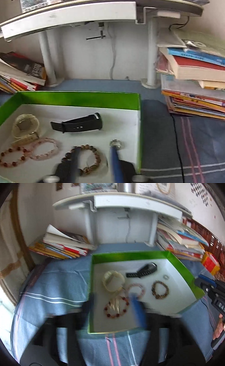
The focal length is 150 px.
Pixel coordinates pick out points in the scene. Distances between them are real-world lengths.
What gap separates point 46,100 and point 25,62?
0.297m

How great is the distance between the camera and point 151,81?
458 millimetres

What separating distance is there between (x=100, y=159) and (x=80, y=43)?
0.410 m

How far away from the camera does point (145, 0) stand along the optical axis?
0.604 feet

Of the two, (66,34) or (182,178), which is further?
(66,34)

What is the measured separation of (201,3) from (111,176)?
1.096 feet

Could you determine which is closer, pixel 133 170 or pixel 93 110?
pixel 133 170

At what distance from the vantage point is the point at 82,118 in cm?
28.5

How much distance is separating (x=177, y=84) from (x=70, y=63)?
0.398 meters

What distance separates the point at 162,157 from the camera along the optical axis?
22.3 cm

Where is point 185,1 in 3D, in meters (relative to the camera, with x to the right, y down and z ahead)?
(0.114, -0.140, 0.180)

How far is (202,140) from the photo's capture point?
245 millimetres

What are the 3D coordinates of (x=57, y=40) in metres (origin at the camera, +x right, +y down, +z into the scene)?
(-0.194, -0.191, 0.499)

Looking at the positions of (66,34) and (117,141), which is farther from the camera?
(66,34)

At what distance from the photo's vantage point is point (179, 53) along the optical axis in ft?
0.828

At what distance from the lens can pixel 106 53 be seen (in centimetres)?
51.5

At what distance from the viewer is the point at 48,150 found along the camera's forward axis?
0.786 ft

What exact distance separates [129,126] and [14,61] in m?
0.462

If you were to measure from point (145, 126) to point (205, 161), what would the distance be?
0.462 feet

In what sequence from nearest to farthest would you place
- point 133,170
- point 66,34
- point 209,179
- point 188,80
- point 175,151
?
1. point 133,170
2. point 209,179
3. point 175,151
4. point 188,80
5. point 66,34

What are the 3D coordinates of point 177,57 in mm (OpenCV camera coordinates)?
(124, -67, 262)

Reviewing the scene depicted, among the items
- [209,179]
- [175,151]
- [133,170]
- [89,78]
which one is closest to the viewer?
[133,170]

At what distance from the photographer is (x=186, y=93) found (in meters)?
0.280
